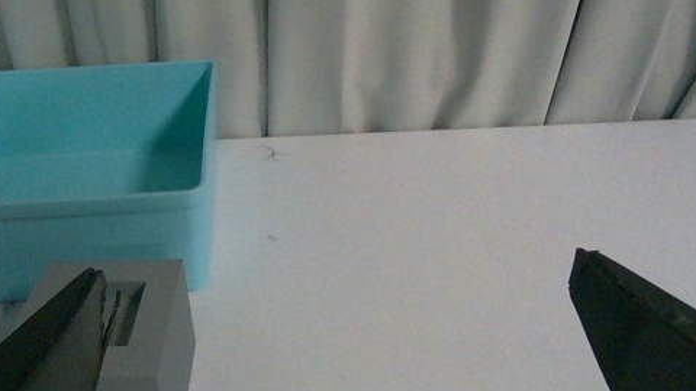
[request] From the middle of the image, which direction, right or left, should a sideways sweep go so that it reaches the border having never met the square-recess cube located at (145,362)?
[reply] Right
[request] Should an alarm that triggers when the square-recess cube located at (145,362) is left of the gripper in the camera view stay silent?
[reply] No
